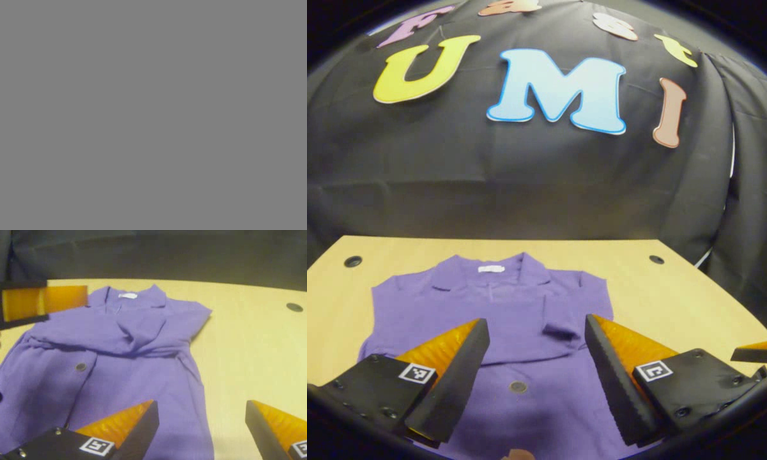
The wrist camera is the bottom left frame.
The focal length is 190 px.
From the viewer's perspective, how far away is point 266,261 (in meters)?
0.456

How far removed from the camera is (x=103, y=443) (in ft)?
0.281

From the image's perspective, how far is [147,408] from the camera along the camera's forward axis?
14.3cm

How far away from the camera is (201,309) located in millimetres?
393

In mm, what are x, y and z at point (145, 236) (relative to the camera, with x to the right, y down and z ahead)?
(-49, -393, 524)

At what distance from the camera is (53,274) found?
75.7 cm

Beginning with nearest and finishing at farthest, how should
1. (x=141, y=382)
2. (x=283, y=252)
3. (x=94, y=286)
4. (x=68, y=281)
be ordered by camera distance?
(x=141, y=382)
(x=283, y=252)
(x=94, y=286)
(x=68, y=281)

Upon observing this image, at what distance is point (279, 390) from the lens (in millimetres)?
230

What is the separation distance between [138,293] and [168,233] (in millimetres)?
244

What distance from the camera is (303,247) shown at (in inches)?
14.69

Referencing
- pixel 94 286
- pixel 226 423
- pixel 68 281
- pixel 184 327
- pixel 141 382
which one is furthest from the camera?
pixel 68 281

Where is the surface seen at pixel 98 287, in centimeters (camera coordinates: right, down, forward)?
(-20.2, -21.2, 61.1)

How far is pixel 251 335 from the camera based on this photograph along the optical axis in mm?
334

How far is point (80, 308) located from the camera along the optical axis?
45.3cm

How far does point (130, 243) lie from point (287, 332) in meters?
0.574

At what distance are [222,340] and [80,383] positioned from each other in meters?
0.265

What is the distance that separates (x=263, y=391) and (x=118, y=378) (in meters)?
0.221

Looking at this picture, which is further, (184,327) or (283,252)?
(283,252)

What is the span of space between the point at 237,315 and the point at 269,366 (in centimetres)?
17.4

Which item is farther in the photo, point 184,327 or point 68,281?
point 68,281

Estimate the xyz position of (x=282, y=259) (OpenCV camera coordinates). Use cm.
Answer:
(39.4, -30.5, 43.1)

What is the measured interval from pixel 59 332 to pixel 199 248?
0.476m

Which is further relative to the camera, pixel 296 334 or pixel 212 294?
pixel 212 294
